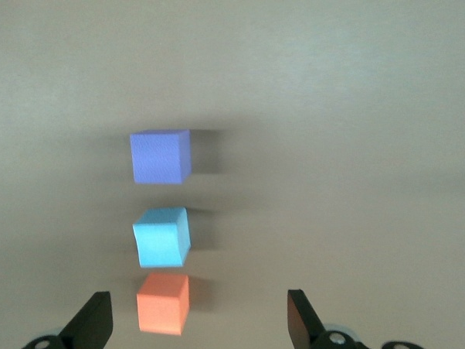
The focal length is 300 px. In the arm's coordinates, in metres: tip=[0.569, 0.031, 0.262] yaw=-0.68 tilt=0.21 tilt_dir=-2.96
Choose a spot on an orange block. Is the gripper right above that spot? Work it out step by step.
Orange block: pixel (164, 293)
Where the gripper would land: (236, 177)
Error right in the image ≈ -0.100 m
Error up in the image ≈ -0.162 m
Image right, in the arm's axes = (cos(yaw), sin(yaw)) = (cos(-0.68), sin(-0.68)) = (0.778, -0.629)
Image up, in the arm's axes = (-sin(yaw), cos(yaw)) = (0.629, 0.778)
Move = error right · image right + error up · image up = -0.100 · (0.778, -0.629) + (-0.162) · (0.629, 0.778) = (-0.180, -0.063) m
Goal = tip + move = (0.569, 0.031) + (-0.180, -0.063) = (0.389, -0.032) m
Length of the move = √((-0.180)² + (-0.063)²) = 0.191 m
Lined up (within 0.02 m)? 0.191 ≥ 0.02, so no
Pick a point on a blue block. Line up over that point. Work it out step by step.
Blue block: pixel (161, 232)
Where the gripper would land: (236, 177)
Error right in the image ≈ -0.092 m
Error up in the image ≈ -0.059 m
Image right, in the arm's axes = (cos(yaw), sin(yaw)) = (cos(-0.68), sin(-0.68)) = (0.778, -0.629)
Image up, in the arm's axes = (-sin(yaw), cos(yaw)) = (0.629, 0.778)
Move = error right · image right + error up · image up = -0.092 · (0.778, -0.629) + (-0.059) · (0.629, 0.778) = (-0.109, 0.012) m
Goal = tip + move = (0.569, 0.031) + (-0.109, 0.012) = (0.460, 0.043) m
Length of the move = √((-0.109)² + 0.012²) = 0.110 m
Lined up before moving (within 0.02 m)? 0.110 ≥ 0.02, so no
